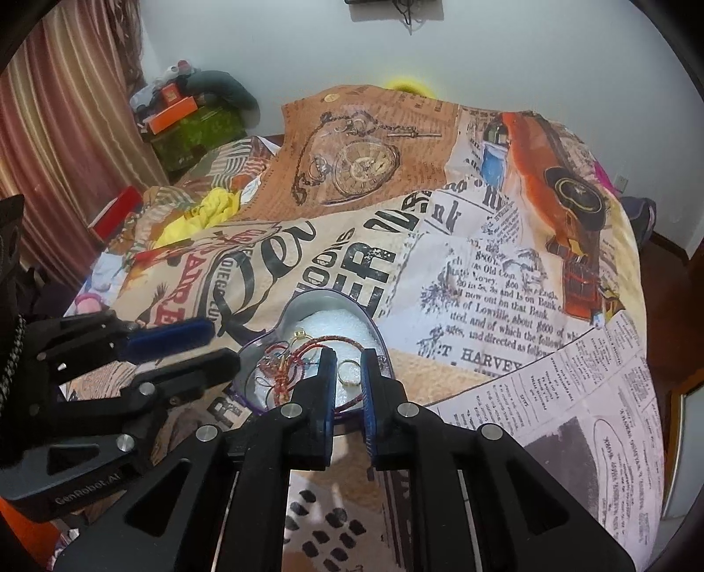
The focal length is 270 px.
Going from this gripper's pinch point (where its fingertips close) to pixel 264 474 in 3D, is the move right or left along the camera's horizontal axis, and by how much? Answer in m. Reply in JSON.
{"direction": "left", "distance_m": 0.020}

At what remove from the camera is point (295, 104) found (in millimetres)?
520

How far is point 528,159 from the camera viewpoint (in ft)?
1.358

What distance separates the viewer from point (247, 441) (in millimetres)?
66

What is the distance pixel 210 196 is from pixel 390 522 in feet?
2.171

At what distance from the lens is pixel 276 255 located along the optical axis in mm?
285

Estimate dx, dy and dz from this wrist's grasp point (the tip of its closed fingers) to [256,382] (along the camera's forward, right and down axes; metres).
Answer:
(0.029, -0.056, 0.021)

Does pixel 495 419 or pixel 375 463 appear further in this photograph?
pixel 495 419

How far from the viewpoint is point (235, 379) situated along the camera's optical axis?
15.4 centimetres

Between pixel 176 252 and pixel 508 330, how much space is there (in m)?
0.391

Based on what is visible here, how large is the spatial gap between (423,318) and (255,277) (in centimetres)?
17.3

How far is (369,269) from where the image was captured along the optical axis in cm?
23.0

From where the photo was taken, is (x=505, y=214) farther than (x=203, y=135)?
No

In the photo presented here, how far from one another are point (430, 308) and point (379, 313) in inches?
1.64

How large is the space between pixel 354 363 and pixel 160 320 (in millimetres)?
221

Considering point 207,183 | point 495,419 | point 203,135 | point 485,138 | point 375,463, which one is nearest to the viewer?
point 375,463

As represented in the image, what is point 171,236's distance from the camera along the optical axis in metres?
0.487

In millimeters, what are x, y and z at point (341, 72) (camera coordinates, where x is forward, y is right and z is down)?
(1020, -9, -1074)

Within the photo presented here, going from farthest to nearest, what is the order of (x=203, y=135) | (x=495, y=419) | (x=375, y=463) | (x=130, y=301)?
(x=203, y=135) → (x=130, y=301) → (x=495, y=419) → (x=375, y=463)

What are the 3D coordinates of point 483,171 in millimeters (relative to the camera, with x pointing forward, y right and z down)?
(383, 237, -201)

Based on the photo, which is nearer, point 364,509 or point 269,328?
point 364,509

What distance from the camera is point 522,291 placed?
7.52 inches

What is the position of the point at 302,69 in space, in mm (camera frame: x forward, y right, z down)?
(1049, -207, -1144)

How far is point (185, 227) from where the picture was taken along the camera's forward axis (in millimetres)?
499

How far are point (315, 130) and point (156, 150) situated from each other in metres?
1.444

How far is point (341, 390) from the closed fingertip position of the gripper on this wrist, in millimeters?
32

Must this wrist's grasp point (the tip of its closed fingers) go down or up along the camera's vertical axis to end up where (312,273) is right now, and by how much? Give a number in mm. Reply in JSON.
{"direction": "up", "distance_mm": 52}
